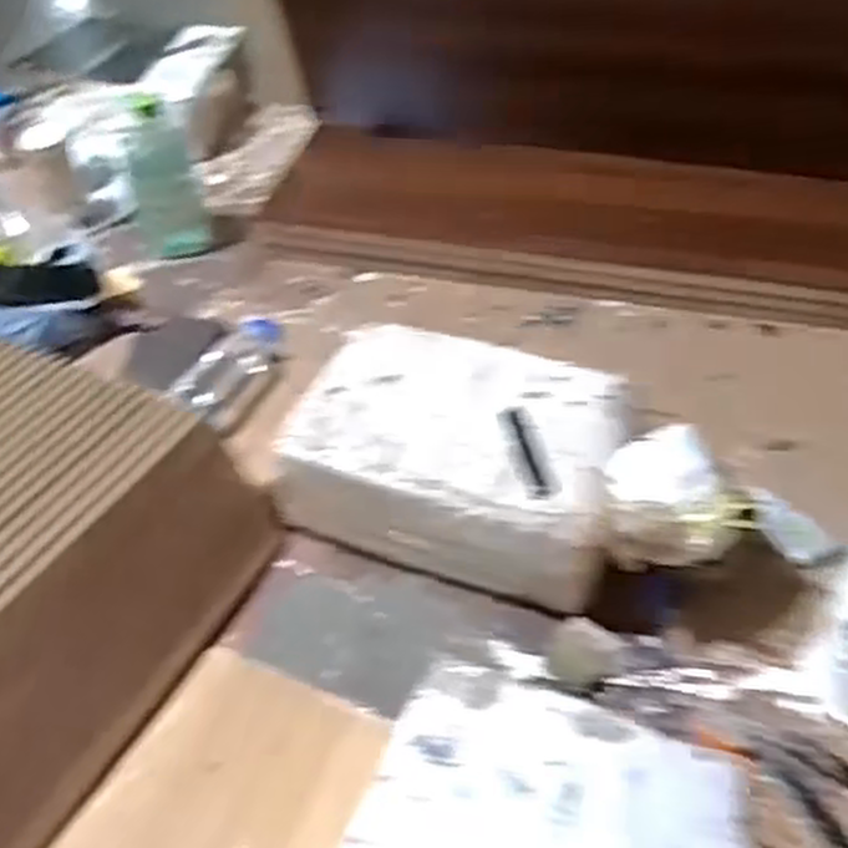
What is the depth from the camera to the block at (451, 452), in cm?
83.2
